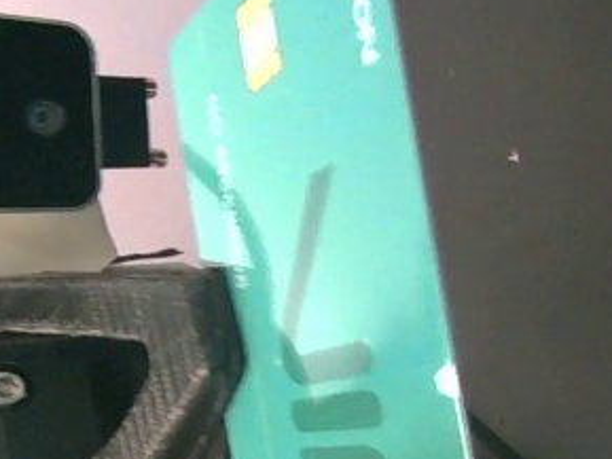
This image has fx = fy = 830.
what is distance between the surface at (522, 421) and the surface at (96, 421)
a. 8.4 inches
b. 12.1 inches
a
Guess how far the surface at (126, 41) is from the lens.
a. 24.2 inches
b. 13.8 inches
a
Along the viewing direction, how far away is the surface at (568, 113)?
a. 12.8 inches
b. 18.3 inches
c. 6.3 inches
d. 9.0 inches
a
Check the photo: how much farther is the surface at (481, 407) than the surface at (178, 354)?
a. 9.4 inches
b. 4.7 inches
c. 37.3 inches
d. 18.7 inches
a
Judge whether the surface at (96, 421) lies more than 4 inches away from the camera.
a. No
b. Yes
b
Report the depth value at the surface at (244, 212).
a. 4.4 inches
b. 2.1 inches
a
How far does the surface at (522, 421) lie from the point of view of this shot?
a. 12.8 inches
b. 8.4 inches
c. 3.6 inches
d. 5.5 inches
a
